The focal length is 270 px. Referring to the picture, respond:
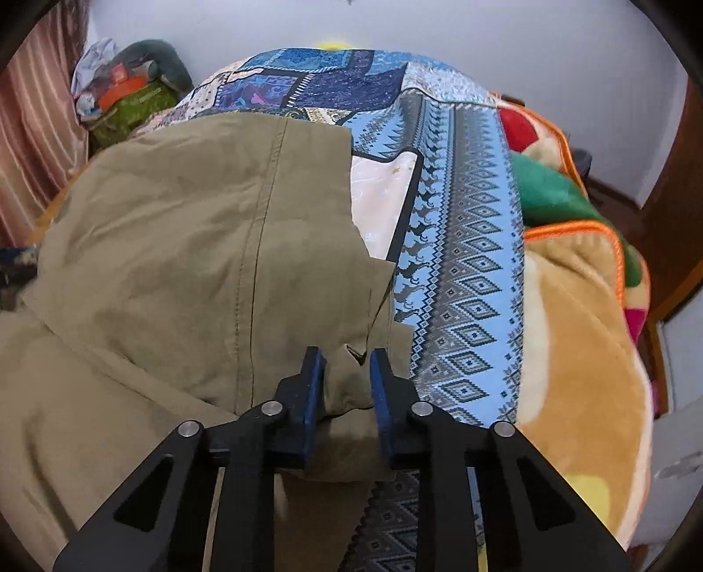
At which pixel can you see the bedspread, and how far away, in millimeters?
(461, 246), 151 millimeters

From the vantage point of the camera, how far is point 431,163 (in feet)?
0.62

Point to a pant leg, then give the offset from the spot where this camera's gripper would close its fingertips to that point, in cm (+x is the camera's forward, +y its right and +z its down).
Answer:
(352, 382), offset (-2.0, 0.2, 0.2)

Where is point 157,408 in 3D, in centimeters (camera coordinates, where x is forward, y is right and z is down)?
(9.9, -9.0, 5.6)

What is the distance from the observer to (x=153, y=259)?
11.6 centimetres

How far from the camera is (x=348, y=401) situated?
0.11 metres

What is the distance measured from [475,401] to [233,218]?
0.518 ft

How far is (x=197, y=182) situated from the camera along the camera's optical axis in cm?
15.0

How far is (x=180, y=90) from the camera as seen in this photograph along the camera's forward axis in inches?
40.91

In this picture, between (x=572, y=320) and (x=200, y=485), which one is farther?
(x=572, y=320)

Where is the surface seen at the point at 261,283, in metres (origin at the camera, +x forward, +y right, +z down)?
(0.126, -0.040, -0.004)

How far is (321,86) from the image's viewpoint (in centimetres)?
37.7

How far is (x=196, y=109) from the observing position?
1.366 ft

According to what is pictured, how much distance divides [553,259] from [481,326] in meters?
0.09

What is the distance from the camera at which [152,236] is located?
12.2 centimetres

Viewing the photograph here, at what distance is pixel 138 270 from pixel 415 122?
25.5 centimetres

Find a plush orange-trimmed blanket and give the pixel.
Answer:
(580, 317)

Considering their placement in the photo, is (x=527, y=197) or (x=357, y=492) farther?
(x=527, y=197)

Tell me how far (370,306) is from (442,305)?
0.04 metres

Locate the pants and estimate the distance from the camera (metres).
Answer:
(184, 246), 0.125 metres

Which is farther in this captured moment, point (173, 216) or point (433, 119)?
point (433, 119)
